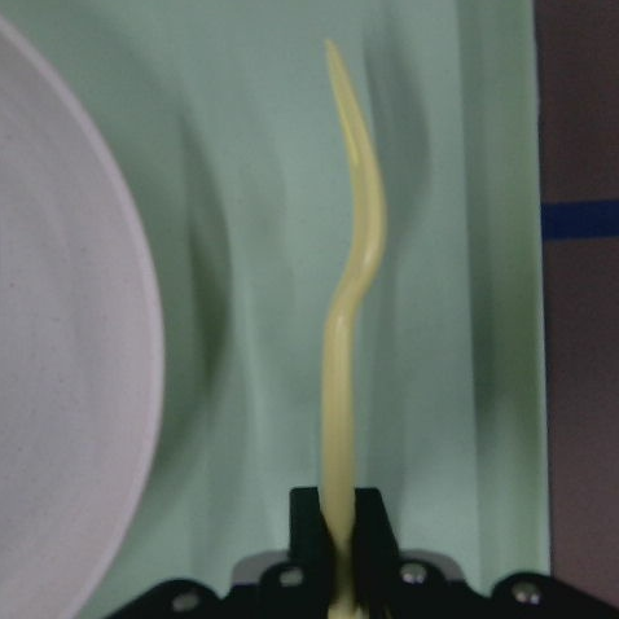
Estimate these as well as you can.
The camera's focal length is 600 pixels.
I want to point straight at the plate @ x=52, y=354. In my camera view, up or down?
Up
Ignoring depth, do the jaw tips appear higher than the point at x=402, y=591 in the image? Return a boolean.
True
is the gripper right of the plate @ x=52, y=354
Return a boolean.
True
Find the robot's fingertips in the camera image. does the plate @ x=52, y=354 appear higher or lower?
Higher
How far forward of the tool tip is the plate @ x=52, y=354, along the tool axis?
0.012 m
